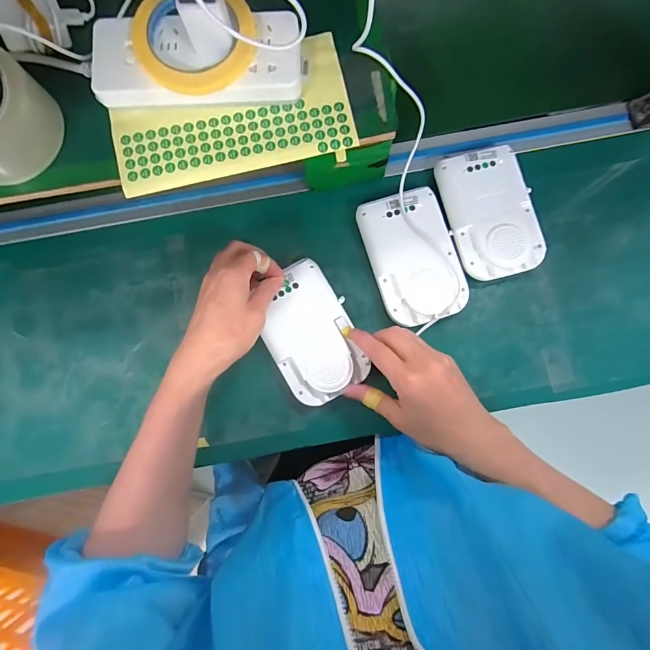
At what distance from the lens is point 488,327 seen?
0.445 metres

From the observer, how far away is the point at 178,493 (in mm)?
375

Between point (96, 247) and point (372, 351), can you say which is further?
point (96, 247)

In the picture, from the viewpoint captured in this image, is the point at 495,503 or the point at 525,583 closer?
the point at 525,583

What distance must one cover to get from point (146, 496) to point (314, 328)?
8.84 inches

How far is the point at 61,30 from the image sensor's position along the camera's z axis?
0.354m

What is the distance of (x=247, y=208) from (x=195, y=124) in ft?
0.385

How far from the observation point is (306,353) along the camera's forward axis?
0.424m

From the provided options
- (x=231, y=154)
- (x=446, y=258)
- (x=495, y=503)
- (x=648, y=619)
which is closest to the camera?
(x=648, y=619)

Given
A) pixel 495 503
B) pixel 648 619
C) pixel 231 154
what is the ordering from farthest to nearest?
pixel 231 154 → pixel 495 503 → pixel 648 619

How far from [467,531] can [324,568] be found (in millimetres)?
108

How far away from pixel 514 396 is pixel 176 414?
1.179ft

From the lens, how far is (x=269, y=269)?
41.6 cm

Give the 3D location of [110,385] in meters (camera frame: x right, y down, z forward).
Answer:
(-0.251, 0.070, 0.452)

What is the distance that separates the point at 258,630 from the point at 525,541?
182mm

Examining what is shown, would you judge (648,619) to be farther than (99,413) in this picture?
No

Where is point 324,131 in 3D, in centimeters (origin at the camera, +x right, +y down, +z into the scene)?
(-0.1, -18.3, 36.5)

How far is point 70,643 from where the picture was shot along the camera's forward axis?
0.264 m

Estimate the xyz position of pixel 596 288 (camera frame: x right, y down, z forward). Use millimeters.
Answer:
(309, -42, 440)

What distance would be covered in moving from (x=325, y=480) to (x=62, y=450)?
29.8 cm

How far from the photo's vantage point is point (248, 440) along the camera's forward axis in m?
0.445

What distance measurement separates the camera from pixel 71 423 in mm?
441

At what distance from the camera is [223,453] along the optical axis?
442mm
